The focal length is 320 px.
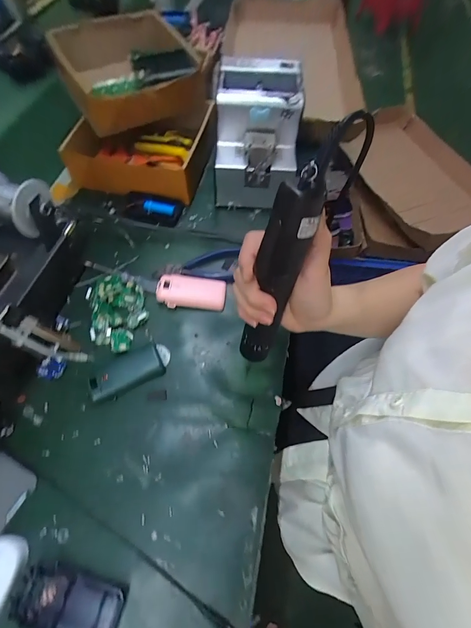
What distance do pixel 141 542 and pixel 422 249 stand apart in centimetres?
89.4

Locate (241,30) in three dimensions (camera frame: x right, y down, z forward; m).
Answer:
(0.018, -0.868, 0.986)

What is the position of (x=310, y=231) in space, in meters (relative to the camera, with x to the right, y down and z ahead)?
(0.059, -0.066, 0.255)

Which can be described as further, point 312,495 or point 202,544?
point 312,495

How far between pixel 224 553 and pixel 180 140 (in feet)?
1.969

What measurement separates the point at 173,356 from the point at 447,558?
31.8 cm

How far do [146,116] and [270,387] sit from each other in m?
0.490

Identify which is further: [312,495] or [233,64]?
[233,64]

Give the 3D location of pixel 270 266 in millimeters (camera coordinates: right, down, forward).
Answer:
(30, -41, 276)

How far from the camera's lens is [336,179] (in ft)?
3.502

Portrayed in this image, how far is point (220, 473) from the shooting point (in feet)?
1.152

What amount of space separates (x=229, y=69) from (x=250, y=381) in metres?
0.470

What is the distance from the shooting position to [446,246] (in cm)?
35.3

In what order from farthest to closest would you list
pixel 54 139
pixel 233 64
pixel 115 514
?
1. pixel 54 139
2. pixel 233 64
3. pixel 115 514

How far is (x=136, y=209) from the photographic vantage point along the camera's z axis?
1.698 ft

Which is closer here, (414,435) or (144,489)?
(414,435)

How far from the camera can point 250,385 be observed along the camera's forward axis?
1.305 feet

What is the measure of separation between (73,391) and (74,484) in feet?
0.327

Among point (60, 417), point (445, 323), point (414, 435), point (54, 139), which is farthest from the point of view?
point (54, 139)

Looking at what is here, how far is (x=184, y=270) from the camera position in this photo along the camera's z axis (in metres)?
0.469

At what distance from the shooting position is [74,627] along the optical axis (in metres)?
0.282

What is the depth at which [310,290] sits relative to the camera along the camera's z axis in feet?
0.985

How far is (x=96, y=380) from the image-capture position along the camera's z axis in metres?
0.384
